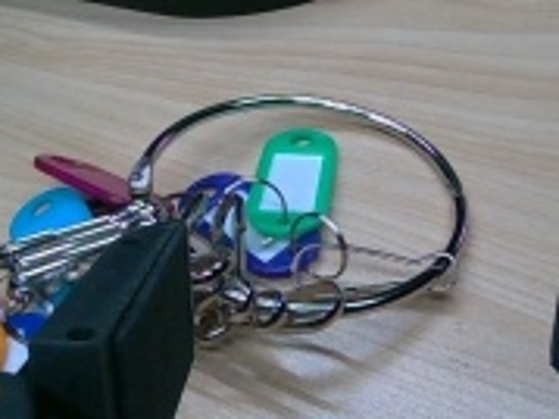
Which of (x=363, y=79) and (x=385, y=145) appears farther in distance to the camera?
(x=363, y=79)

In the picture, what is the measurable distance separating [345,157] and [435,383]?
7.9 cm

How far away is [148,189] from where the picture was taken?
0.169 m

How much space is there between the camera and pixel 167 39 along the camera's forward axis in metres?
0.264

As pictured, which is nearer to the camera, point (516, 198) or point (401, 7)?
point (516, 198)

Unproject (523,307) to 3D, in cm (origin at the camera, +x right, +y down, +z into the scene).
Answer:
(5.6, 2.2, 15.1)

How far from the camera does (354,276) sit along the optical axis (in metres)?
0.165

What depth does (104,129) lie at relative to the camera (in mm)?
227

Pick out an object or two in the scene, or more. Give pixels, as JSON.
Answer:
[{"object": "key ring", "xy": [285, 214]}]

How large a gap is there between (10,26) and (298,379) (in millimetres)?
215

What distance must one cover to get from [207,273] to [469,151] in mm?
88

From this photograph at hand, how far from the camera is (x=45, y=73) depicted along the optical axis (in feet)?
0.849

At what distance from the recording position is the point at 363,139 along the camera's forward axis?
203 mm

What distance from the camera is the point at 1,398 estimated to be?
6.7 centimetres

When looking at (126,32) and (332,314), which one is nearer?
(332,314)

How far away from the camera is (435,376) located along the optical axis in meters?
0.142

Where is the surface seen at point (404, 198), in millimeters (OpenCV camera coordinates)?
(34, -3, 182)

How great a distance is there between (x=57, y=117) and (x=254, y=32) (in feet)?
0.253
